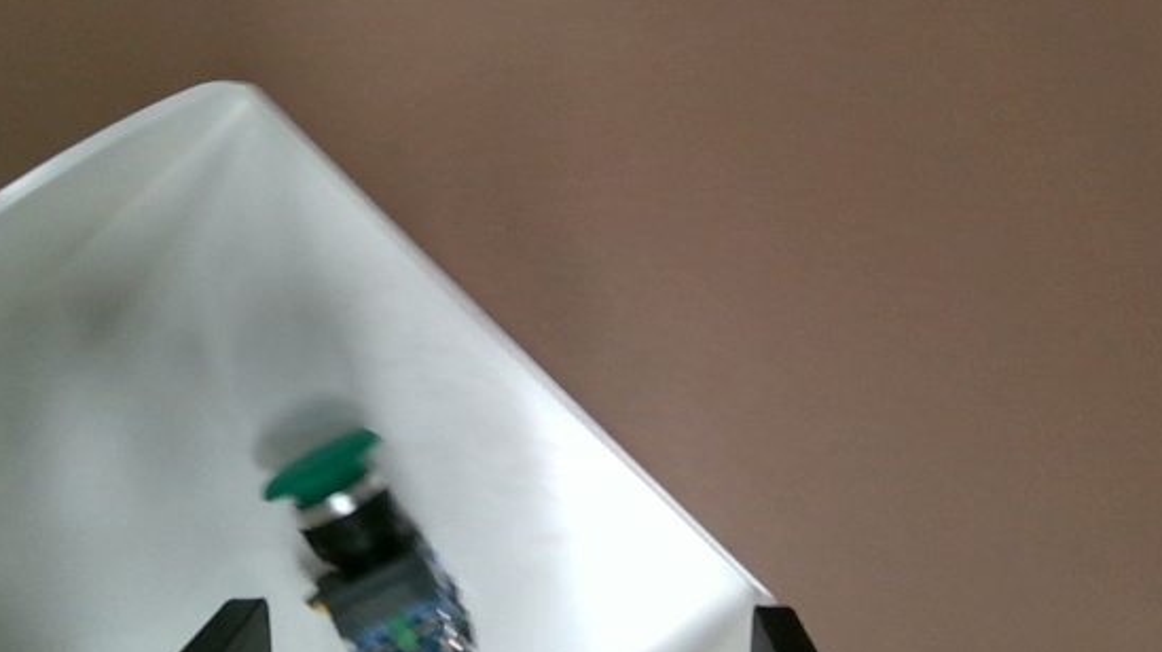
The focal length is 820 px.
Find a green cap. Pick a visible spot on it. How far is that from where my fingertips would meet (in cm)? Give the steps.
Where the fingertips would meet: pixel (518, 625), depth ≈ 16.4 cm
Green cap: pixel (329, 471), depth ≈ 28.0 cm
Forward = object depth − fingertip depth = 28.0 − 16.4 = 11.6 cm
Right of the fingertips ≈ -7.3 cm
Down from the fingertips ≈ -1.0 cm
Straight-line distance = √(forward² + right² + down²) = √(11.6² + (-7.3)² + (-1.0)²) = 13.7 cm
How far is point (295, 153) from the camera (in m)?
0.282
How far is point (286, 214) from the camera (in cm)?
28.6
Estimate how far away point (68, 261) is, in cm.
26.5
